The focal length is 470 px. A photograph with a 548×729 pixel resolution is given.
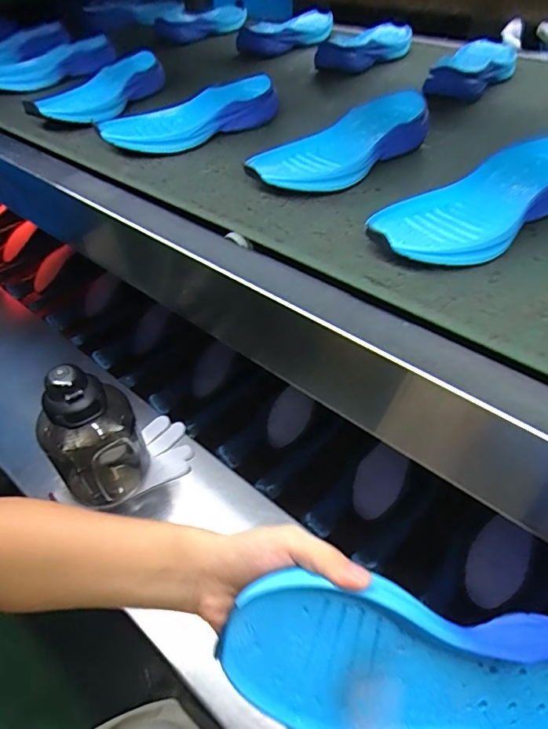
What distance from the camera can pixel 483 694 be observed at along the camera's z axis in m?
0.293

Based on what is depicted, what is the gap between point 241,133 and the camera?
63.9 cm

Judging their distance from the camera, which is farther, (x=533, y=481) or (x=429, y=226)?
(x=533, y=481)

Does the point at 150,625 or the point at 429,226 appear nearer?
the point at 429,226

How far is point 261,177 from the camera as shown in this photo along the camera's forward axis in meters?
0.489

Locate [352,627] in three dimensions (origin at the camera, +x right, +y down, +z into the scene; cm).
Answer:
(4.7, 15.9, 28.5)

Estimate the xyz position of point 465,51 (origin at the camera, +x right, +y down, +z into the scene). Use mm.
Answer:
(325, -533, 804)

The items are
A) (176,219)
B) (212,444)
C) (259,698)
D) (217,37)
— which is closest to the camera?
(259,698)

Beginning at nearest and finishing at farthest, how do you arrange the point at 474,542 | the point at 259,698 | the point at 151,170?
the point at 259,698, the point at 151,170, the point at 474,542

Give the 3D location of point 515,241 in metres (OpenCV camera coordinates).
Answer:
(0.220, -0.112, 0.432)

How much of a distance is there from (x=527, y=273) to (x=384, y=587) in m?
0.284

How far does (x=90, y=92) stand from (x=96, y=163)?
0.738 feet

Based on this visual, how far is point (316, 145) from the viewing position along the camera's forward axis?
563mm

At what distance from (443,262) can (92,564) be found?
354 mm

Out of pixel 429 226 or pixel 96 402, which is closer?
pixel 429 226

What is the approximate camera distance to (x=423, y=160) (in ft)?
1.888

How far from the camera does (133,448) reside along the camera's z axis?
2.273 feet

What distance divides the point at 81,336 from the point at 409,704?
982 mm

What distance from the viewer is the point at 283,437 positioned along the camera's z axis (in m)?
0.843

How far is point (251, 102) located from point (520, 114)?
14.63 inches

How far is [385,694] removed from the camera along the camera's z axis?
11.16 inches

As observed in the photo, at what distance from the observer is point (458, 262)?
405mm

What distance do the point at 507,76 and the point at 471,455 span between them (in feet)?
1.979
